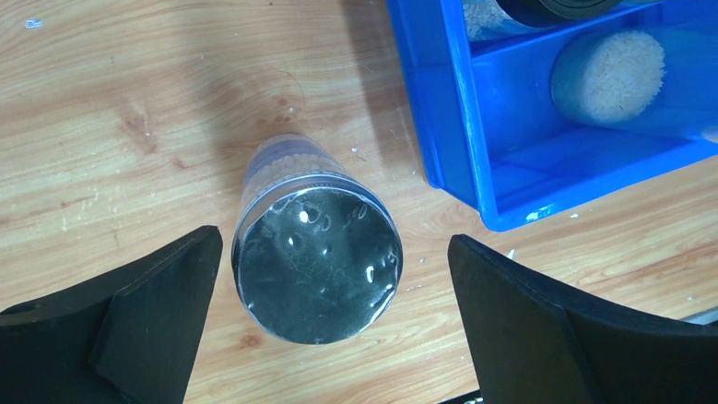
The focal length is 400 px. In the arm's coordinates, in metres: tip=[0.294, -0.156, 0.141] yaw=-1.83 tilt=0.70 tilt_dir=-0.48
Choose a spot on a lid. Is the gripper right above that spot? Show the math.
Lid: at (318, 266)
Spot straight below the gripper: (332, 236)
Error right in the picture ≈ -0.008 m
Error up in the picture ≈ -0.002 m
Picture right, in the arm's axes = (cos(yaw), sin(yaw)) = (cos(-1.83), sin(-1.83)) = (-0.256, -0.967)
Picture up, in the arm's axes = (-sin(yaw), cos(yaw)) = (0.967, -0.256)
Move = error right × picture right + error up × picture up = -0.008 × (-0.256, -0.967) + (-0.002) × (0.967, -0.256) = (0.000, 0.008) m
New position = tip + move = (0.294, -0.156) + (0.000, 0.008) = (0.294, -0.148) m
Distance to move = √(0.000² + 0.008²) = 0.008 m
Lined up (within 0.02 m)? 0.008 < 0.02, so yes
